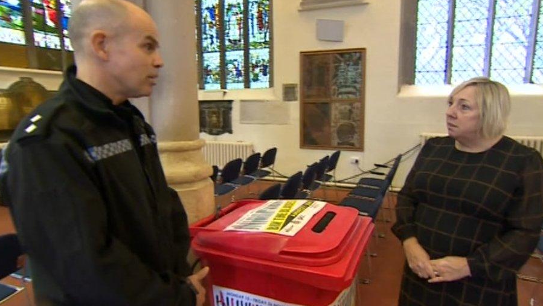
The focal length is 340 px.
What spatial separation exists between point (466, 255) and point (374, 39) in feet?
16.1

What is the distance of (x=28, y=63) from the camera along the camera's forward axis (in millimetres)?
6256

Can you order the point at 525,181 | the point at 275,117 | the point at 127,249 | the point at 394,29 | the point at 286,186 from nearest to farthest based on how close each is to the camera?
the point at 127,249, the point at 525,181, the point at 286,186, the point at 394,29, the point at 275,117

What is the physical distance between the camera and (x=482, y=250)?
4.00ft

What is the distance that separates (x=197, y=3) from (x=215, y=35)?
801 millimetres

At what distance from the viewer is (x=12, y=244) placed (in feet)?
6.09

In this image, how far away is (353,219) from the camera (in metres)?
1.23

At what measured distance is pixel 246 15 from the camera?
6962 millimetres

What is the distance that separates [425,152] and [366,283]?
67.9 inches

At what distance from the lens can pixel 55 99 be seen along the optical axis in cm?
82

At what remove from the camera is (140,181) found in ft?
2.97

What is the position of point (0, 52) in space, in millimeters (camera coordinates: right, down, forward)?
(-4508, -1673, 5806)

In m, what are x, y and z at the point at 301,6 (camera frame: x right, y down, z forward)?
(0.52, -2.53, 5.91)

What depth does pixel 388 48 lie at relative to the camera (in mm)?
5464

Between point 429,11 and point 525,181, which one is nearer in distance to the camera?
point 525,181

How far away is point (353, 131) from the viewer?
5.86m

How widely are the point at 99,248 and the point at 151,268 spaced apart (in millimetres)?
180

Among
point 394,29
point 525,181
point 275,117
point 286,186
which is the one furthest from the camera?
point 275,117

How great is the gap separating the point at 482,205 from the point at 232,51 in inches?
259

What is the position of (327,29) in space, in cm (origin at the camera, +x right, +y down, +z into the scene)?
(95, -208, 574)

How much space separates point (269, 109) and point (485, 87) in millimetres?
5296
